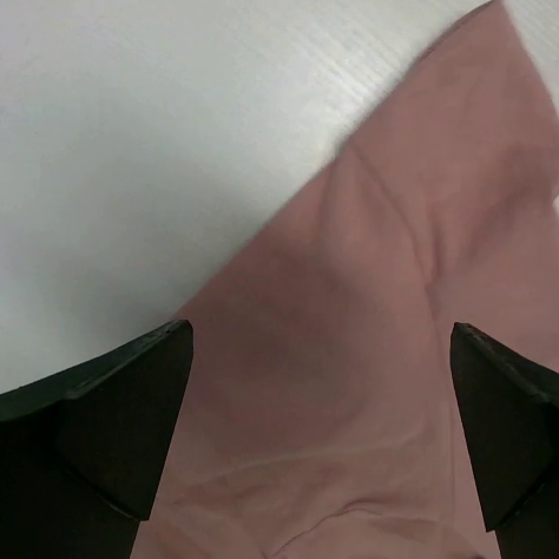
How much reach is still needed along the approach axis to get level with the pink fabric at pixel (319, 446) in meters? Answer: about 0.008 meters
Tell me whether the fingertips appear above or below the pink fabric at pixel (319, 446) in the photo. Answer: above
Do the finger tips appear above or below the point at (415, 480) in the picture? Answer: above
